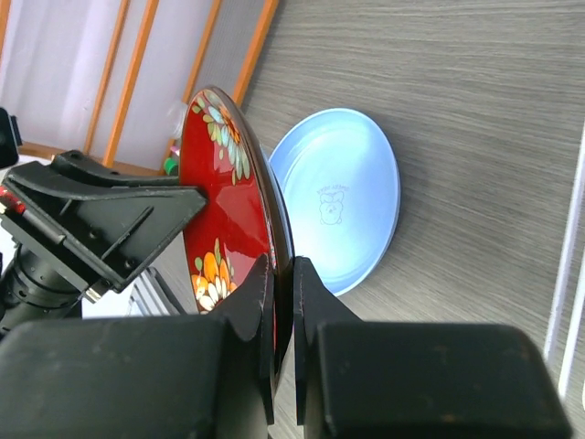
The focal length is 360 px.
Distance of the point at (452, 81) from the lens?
Approximately 0.314 m.
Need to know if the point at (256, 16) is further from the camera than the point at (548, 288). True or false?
true
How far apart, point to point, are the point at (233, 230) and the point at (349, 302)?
Around 0.208 m.
